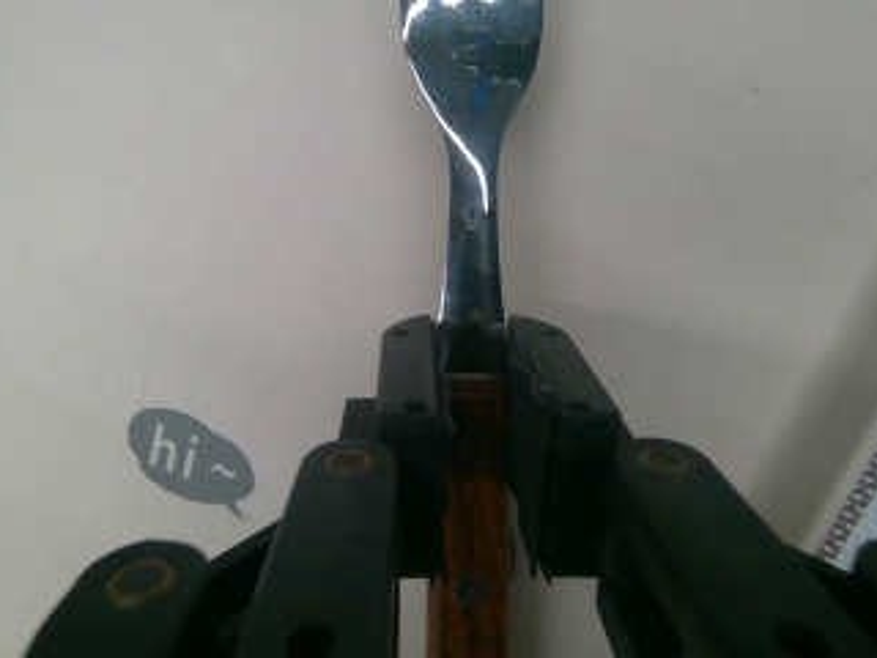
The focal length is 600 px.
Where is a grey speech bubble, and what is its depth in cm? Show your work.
Position in the image: (184, 456)
Edges: (129, 428), (254, 490)
Size in pixels = √((254 - 129)² + (490 - 428)²) = 140 px
Physical size ≈ 3.3 cm
Depth = focal length · physical size / size in pixels = 600 · 3.3 / 140 = 14.1 cm
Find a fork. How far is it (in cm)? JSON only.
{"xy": [470, 165], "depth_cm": 9.2}
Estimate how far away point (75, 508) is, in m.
0.141
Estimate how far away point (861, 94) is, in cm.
10.4
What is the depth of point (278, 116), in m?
0.125
